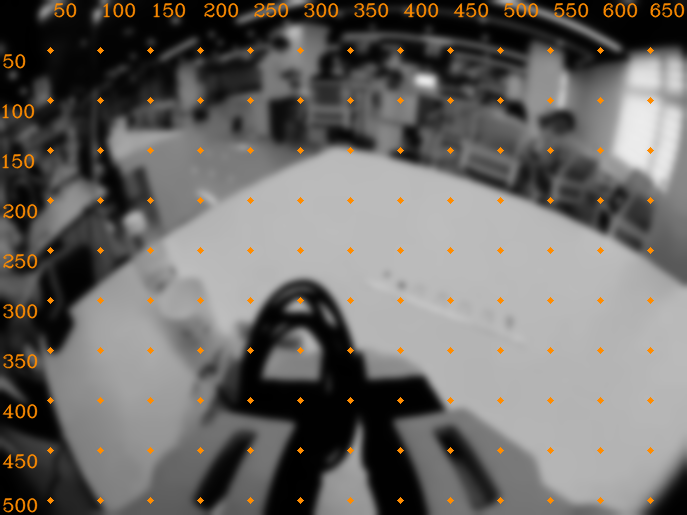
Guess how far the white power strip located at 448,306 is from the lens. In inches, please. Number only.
15.2
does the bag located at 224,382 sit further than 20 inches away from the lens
no
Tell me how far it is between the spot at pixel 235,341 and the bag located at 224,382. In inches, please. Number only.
2.4
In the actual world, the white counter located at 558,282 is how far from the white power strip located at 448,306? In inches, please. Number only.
11.9
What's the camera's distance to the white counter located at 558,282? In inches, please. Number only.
16.5
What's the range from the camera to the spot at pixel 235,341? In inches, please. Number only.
12.3
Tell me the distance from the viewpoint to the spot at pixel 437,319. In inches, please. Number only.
14.5
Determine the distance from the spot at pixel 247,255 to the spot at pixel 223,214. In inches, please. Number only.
7.4
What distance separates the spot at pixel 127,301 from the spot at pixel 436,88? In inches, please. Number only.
125.5
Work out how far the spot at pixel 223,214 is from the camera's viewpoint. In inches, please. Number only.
23.1
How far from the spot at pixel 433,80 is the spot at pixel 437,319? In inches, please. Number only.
118.3
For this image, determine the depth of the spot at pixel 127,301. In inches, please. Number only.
14.0
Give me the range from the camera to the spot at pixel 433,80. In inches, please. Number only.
91.5
